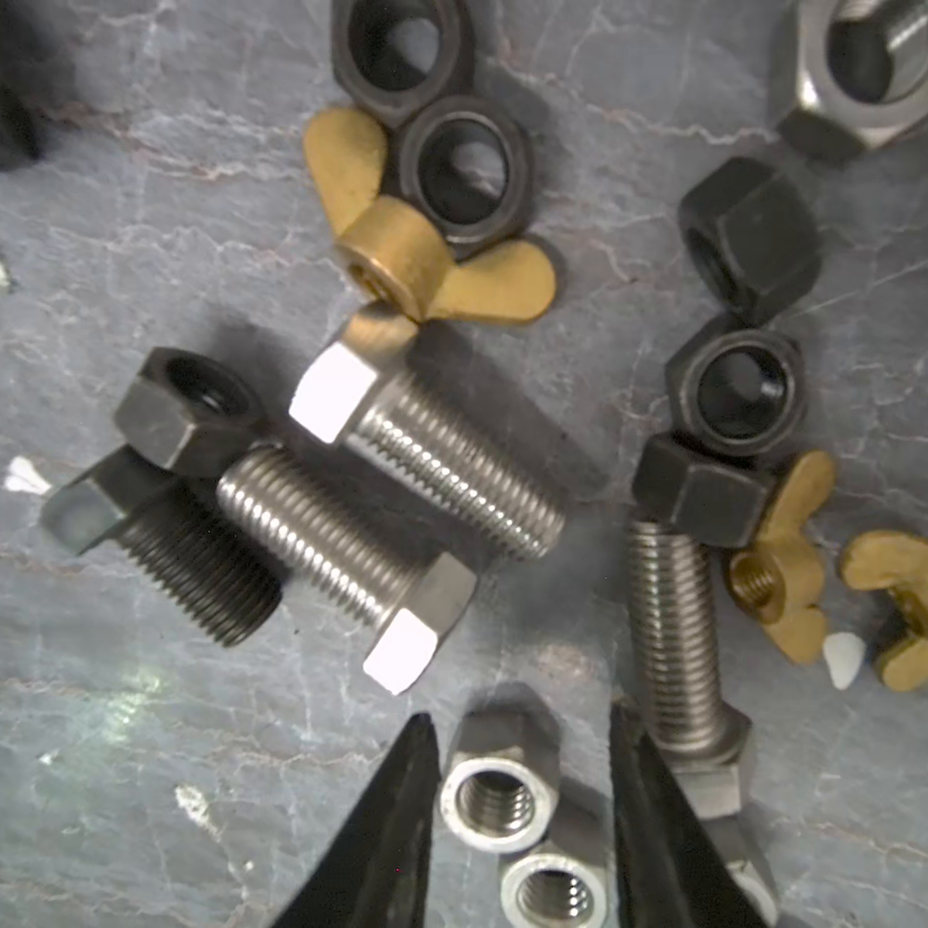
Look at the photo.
In an unmirrored copy of the camera image, which side of the silver threaded screw at pixel (672, 613) would the brass wing nut at pixel (394, 256) appear on: right or left?
left
Turning the picture a quarter turn counterclockwise, is the silver threaded screw at pixel (672, 613) then below or above the brass wing nut at pixel (394, 256)?
above
If y increases upward from the bottom of the image, is the y of the silver threaded screw at pixel (672, 613) minus the y of the brass wing nut at pixel (394, 256) negative or positive?
negative
